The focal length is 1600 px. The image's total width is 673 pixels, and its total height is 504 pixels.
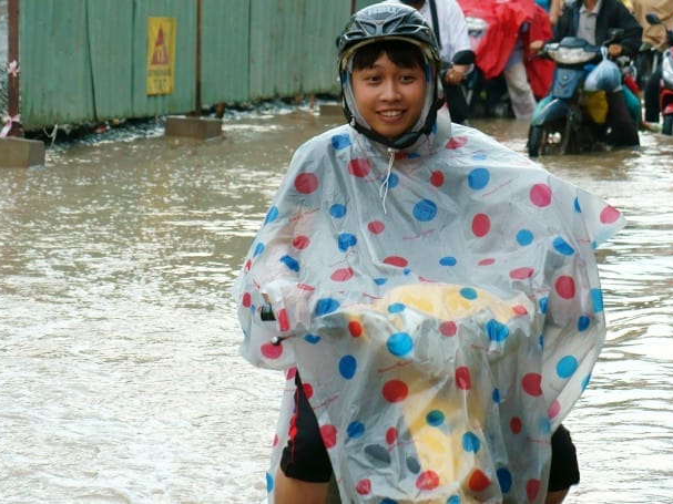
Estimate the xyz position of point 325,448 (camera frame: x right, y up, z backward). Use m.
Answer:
(-0.02, -0.38, -3.09)

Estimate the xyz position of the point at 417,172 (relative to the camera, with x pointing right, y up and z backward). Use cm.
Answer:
(17, 17, -335)

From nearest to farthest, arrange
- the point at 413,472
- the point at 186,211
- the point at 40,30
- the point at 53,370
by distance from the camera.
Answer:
the point at 413,472
the point at 53,370
the point at 186,211
the point at 40,30

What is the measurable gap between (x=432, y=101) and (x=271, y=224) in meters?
0.43

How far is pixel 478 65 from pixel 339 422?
14519mm

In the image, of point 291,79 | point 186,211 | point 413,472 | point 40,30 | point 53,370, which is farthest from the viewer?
point 291,79

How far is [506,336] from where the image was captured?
3002 millimetres

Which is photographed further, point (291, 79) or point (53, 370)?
point (291, 79)

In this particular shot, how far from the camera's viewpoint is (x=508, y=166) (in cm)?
335

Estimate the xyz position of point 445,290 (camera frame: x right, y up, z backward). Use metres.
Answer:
(0.21, -0.07, -3.08)

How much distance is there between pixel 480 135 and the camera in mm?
3496

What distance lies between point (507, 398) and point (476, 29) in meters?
14.3

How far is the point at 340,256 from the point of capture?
324 cm

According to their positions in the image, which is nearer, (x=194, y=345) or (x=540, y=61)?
(x=194, y=345)

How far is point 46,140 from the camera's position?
1267 cm

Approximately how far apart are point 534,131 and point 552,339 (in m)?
9.99

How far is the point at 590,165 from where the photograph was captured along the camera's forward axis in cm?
1238

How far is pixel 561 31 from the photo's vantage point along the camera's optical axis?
14051 millimetres

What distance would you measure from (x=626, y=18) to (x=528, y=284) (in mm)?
11082

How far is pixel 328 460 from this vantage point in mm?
3127

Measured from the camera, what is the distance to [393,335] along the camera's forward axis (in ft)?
9.70

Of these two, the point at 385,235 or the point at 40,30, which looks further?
the point at 40,30

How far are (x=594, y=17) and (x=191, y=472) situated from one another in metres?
10.4
